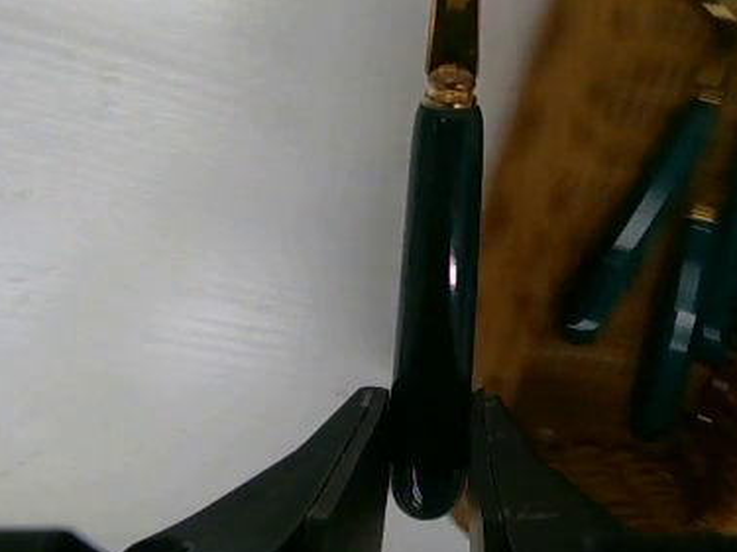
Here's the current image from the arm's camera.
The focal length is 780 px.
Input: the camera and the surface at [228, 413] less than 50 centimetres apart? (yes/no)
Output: yes
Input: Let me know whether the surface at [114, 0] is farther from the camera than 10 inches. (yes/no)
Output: no
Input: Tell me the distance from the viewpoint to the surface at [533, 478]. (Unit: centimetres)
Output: about 9.4 centimetres
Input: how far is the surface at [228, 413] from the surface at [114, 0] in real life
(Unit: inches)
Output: about 5.0 inches
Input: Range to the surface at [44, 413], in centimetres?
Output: about 25.2 centimetres
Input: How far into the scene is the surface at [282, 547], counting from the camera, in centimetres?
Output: about 7.5 centimetres
